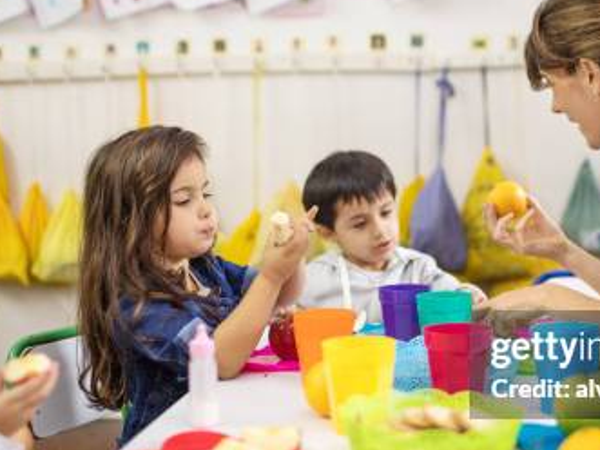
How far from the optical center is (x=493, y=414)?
1.20m

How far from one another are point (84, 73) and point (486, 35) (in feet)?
4.69

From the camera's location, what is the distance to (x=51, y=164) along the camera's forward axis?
3.80 m

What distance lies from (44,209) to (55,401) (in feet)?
6.66

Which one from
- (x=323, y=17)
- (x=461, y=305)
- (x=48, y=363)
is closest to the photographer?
(x=48, y=363)

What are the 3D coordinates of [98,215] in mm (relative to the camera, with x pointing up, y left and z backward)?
(17, 356, -1857)

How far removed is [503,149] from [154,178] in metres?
1.98

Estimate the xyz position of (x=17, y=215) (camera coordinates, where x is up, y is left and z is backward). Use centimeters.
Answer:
(4, 103, -383)

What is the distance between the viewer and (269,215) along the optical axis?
3524mm

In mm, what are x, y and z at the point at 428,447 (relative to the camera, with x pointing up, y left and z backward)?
(-228, -132, -1049)

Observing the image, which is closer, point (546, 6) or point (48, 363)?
point (48, 363)

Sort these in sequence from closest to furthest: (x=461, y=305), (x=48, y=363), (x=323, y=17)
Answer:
(x=48, y=363) < (x=461, y=305) < (x=323, y=17)

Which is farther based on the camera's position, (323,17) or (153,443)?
(323,17)

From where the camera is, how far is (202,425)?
51.4 inches

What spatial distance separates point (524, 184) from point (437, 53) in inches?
21.5

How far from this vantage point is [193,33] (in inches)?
145

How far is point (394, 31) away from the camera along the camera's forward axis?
11.7 feet

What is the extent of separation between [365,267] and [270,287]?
3.51 feet

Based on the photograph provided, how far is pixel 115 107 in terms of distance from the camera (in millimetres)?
3751

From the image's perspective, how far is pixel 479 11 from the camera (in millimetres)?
3541

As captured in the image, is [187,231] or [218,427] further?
[187,231]

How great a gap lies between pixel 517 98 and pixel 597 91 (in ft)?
5.70

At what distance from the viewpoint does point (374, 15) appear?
11.7ft
